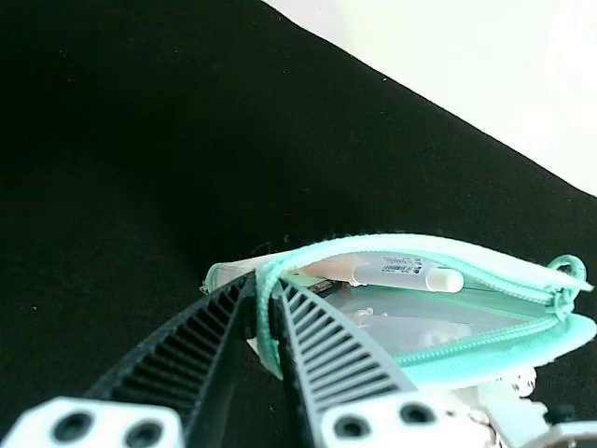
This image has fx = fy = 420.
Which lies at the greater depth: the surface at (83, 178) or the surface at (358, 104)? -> The surface at (358, 104).
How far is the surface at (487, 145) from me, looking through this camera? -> 32.2 cm.
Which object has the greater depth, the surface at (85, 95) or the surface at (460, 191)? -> The surface at (460, 191).
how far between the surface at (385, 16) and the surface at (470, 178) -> 13.4 cm.
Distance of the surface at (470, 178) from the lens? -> 31.9 cm.
